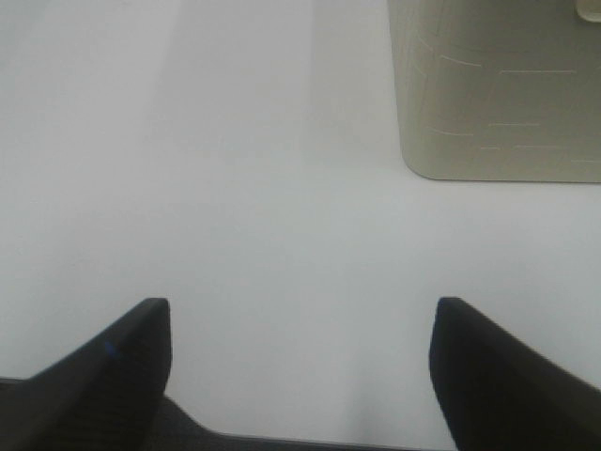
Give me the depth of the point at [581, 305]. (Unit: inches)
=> 13.4 inches
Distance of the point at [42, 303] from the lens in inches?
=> 13.7 inches
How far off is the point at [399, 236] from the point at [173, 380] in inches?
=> 7.8 inches
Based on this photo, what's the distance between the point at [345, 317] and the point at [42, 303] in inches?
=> 8.7 inches
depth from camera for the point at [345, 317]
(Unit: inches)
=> 13.3 inches
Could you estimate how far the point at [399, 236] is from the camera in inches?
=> 14.8 inches
